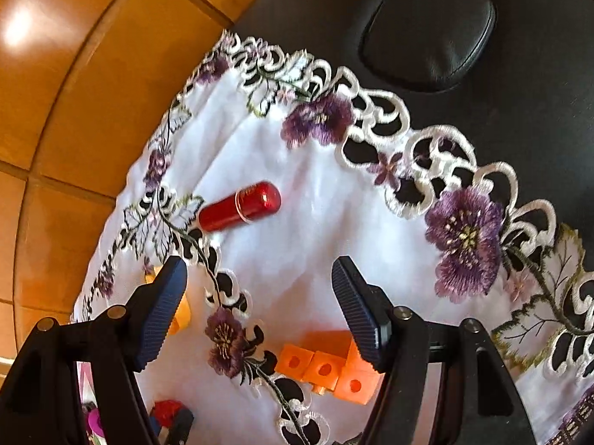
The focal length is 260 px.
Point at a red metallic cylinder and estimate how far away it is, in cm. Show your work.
Position in the image: (241, 206)
Edge pixels: (232, 194), (243, 223)
Size in pixels = sqrt((243 - 232)^2 + (223 - 194)^2) = 31 px
True size ≈ 2.3 cm
Distance from the camera = focal length * true size / size in pixels = 260 * 2.3 / 31 = 19.3 cm
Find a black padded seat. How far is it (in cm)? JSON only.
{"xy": [427, 31], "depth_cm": 15.1}
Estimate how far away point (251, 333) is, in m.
0.17
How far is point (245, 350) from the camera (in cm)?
17.2
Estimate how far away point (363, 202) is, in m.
0.15
